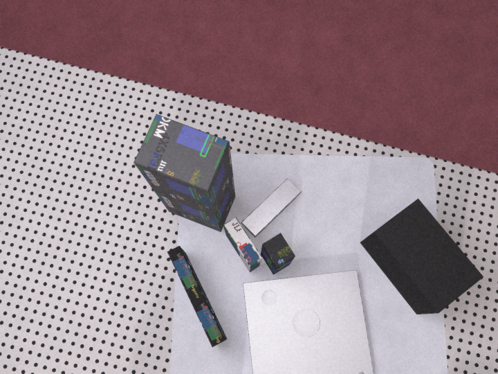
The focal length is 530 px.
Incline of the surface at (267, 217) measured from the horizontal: 1°
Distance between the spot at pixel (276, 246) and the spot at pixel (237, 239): 4 centimetres
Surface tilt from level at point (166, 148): 0°
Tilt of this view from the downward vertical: 14°
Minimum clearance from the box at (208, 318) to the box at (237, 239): 5 centimetres
